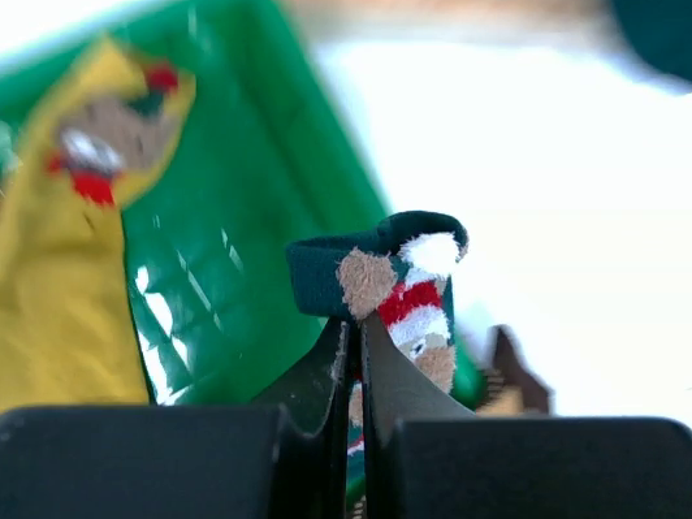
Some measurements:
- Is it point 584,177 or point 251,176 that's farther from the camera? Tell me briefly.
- Between point 251,176 and point 584,177, the one that lies farther from the camera is point 584,177.
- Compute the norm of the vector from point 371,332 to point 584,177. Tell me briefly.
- The distance of point 371,332 from point 584,177 is about 27.0 centimetres.
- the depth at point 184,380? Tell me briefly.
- In this image, the depth of point 184,380 is roughly 27.3 centimetres.
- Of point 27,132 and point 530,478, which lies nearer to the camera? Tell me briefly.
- Between point 27,132 and point 530,478, the one that comes first in depth is point 530,478.
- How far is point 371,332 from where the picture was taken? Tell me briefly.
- Point 371,332 has a depth from the camera of 12.4 centimetres.
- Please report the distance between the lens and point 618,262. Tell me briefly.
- Point 618,262 lies at roughly 34.3 centimetres from the camera.
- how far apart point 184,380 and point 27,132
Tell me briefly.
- Point 27,132 lies at a distance from point 184,380 of about 14.0 centimetres.
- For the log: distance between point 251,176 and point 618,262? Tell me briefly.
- The actual distance between point 251,176 and point 618,262 is close to 25.2 centimetres.
